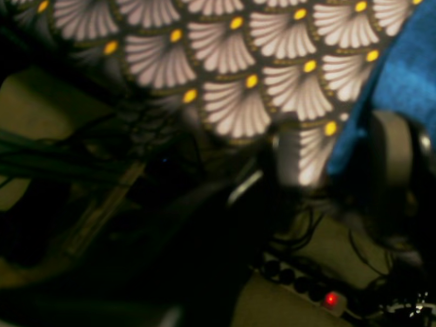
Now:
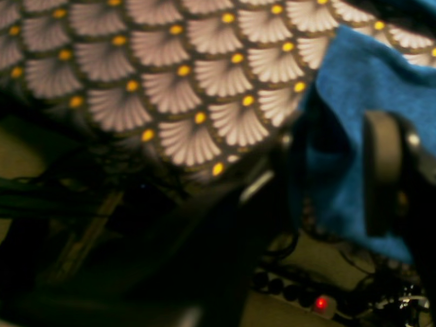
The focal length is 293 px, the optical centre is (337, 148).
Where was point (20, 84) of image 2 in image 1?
[47, 21]
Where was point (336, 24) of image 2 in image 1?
out of view
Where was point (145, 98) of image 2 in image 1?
[190, 52]
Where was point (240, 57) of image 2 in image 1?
[304, 13]
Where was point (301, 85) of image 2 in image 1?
[375, 54]
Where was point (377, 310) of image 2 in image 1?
[388, 313]
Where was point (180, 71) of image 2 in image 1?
[233, 24]
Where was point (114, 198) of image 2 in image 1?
[137, 169]
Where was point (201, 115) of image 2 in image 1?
[253, 79]
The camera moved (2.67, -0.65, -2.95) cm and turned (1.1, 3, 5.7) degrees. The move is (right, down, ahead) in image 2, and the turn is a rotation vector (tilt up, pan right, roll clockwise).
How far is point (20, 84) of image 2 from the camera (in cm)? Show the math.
Match in image 1: (47, 21)
Lens distortion: too large to triangulate
Depth by eye ≈ 14.9 cm
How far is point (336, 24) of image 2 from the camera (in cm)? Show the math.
Match in image 1: out of view, so can't triangulate
Depth by eye ≈ 17.9 cm
